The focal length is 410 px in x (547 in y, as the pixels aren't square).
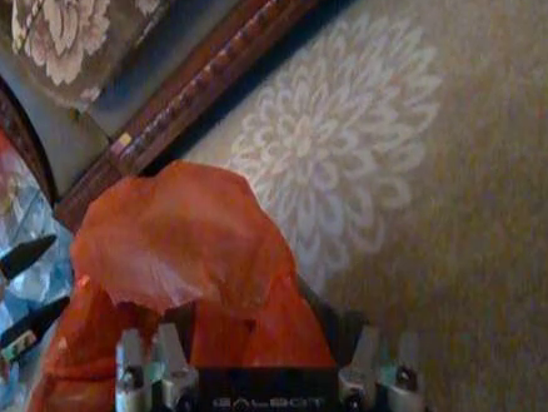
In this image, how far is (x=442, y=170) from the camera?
503 millimetres

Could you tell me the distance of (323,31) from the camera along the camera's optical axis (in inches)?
32.36

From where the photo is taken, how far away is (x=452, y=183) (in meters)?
0.49

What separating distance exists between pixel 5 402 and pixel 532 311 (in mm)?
1162

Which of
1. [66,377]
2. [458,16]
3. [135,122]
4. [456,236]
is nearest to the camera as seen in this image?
[66,377]

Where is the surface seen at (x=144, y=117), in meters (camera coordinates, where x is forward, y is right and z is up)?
(0.850, -0.278, 0.143)

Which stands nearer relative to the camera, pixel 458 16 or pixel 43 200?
pixel 458 16

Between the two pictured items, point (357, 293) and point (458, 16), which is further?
point (458, 16)

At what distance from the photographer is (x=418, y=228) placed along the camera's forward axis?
491mm

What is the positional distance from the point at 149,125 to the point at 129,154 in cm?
8.1

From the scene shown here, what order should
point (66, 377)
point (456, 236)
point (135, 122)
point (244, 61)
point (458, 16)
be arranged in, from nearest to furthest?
1. point (66, 377)
2. point (456, 236)
3. point (458, 16)
4. point (244, 61)
5. point (135, 122)

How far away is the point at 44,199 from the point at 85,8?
572mm

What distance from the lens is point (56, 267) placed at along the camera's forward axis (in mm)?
1046

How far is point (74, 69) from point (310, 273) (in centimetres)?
48.8

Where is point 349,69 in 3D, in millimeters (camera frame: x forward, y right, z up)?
(711, 128, 176)

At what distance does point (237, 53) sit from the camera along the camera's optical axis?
0.77 m

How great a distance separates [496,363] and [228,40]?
0.58 m

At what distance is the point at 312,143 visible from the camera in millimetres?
693

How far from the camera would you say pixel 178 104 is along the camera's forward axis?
2.728 feet

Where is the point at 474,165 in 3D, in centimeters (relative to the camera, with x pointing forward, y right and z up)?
(47.7, 22.2, 3.4)

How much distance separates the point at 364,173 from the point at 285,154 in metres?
0.18

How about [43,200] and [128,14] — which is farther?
[43,200]

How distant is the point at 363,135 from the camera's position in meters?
0.62
